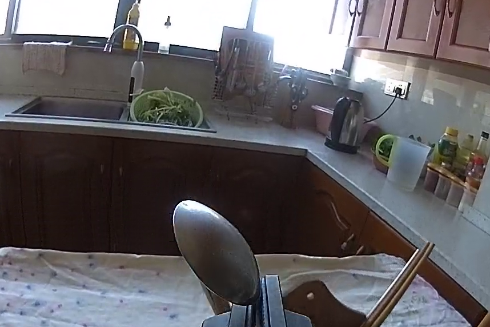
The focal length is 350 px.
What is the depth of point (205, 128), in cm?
131.0
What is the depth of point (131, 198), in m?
1.232
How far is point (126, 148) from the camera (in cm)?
115.3
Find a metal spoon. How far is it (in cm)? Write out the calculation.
Position in the image: (213, 248)
Edges: (183, 201), (250, 303)
Size in pixels = sqrt((250 - 183)^2 + (303 - 201)^2) = 122 px
Physical size ≈ 3.8 cm
Depth = focal length * physical size / size in pixels = 350 * 3.8 / 122 = 10.9 cm
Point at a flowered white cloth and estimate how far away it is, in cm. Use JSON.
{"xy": [45, 320], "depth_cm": 38.0}
